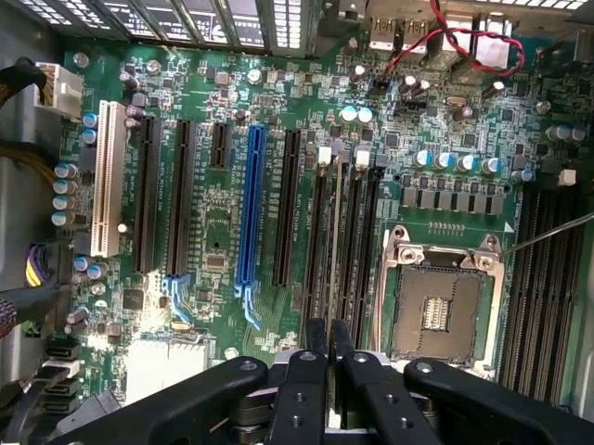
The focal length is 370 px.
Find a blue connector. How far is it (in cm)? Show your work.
Location: (256, 138)
Edges: (246, 319), (253, 125)
Size in the image = √((253 − 246)² + (319 − 125)²) = 194 px
Actual size ≈ 10.7 cm
Depth = focal length × actual size / size in the image = 370 × 10.7 / 194 = 20.4 cm
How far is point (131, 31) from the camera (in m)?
0.198
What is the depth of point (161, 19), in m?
0.198
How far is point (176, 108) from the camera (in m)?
0.209
